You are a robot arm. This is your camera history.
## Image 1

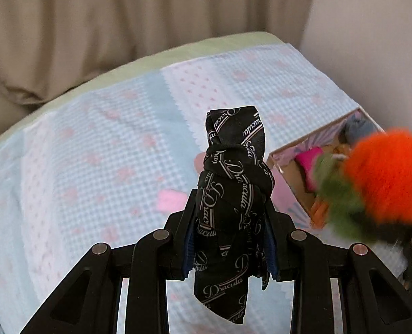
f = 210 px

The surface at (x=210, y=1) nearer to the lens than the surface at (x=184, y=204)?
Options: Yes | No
No
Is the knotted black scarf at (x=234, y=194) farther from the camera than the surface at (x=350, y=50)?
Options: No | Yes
No
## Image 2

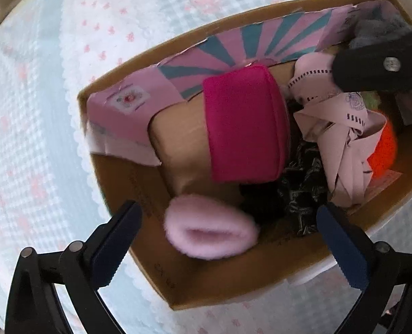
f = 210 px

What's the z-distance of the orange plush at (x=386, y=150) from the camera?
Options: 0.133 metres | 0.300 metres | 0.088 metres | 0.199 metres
0.133 metres
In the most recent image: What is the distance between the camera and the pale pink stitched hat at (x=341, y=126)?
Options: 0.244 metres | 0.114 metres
0.114 metres
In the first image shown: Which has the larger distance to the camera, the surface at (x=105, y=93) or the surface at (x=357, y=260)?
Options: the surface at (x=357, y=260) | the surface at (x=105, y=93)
the surface at (x=105, y=93)
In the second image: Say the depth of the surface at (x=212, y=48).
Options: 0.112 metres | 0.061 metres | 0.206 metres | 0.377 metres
0.112 metres
